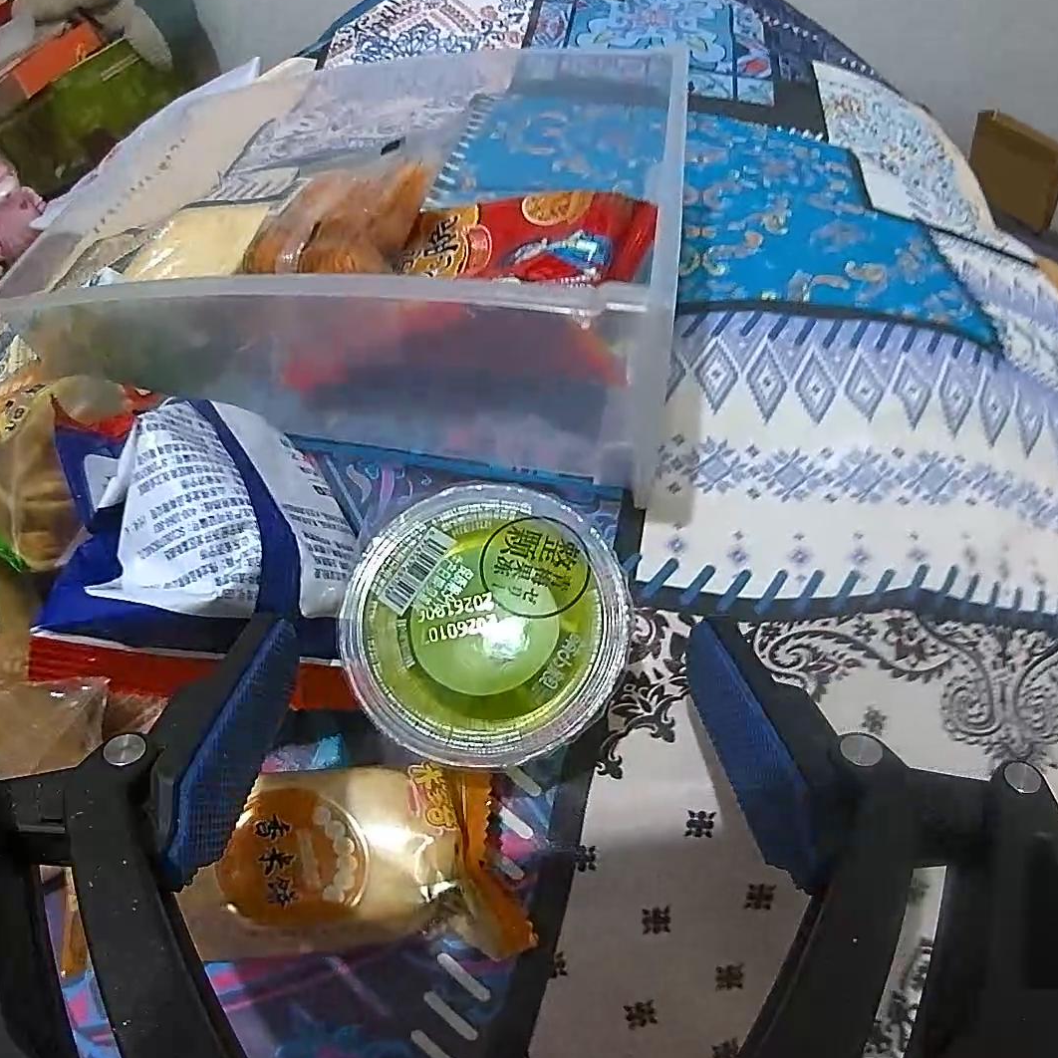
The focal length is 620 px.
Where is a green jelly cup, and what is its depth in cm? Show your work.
Position in the image: (488, 623)
Edge pixels: (354, 688), (618, 563)
Size in pixels = sqrt((618 - 354)**2 + (688 - 563)**2) = 292 px
True size ~ 5.6 cm
Distance from the camera = focal length * true size / size in pixels = 620 * 5.6 / 292 = 11.9 cm
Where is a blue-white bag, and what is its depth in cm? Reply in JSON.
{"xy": [199, 518], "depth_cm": 11.5}
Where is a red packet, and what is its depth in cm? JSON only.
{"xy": [548, 239], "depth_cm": 17.8}
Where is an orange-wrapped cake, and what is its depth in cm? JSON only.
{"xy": [349, 857], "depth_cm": 9.7}
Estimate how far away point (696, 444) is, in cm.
17.9
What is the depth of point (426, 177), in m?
0.19
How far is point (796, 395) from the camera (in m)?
0.18
